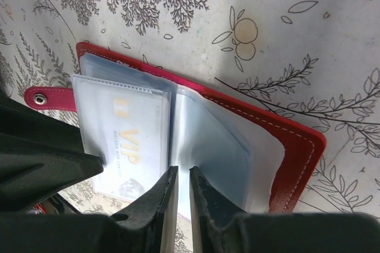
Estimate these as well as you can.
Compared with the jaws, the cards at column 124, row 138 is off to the left.
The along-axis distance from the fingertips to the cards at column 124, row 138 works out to 1.6 cm.
